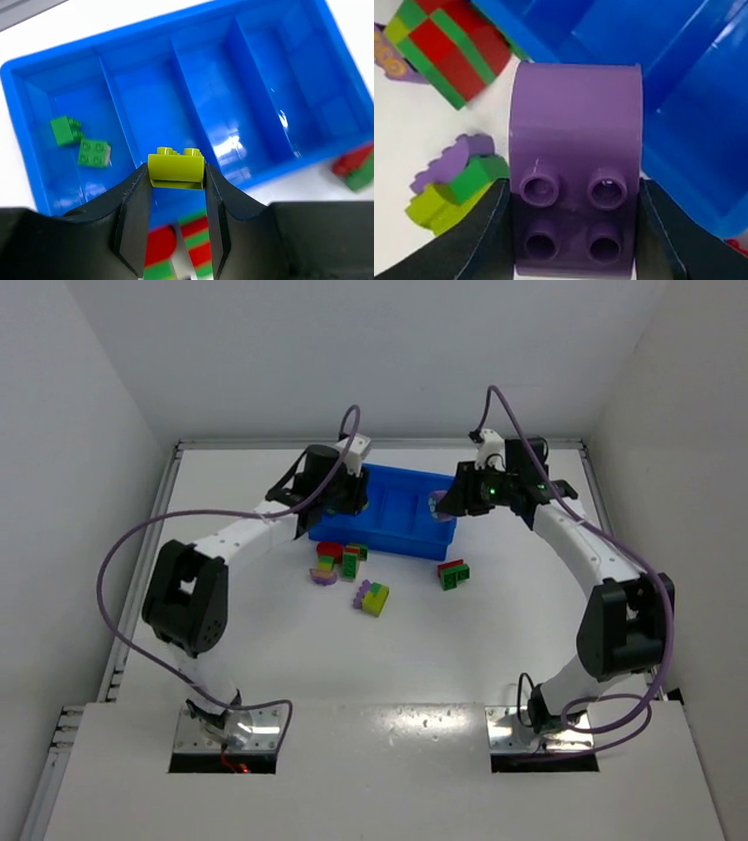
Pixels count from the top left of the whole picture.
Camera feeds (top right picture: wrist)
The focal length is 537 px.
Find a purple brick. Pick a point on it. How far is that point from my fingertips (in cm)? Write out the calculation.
Where the fingertips would meet: at (575, 191), depth ≈ 14.9 cm
Purple brick: at (575, 138), depth ≈ 12.6 cm
Ahead = object depth − fingertip depth = 12.6 − 14.9 = -2.3 cm
Right of the fingertips ≈ 0.1 cm
Down from the fingertips ≈ -1.6 cm
Total distance = √(ahead² + right² + down²) = √((-2.3)² + 0.1² + (-1.6)²) = 2.8 cm
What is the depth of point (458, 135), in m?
0.379
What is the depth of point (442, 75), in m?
0.354
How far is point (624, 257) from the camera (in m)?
0.137
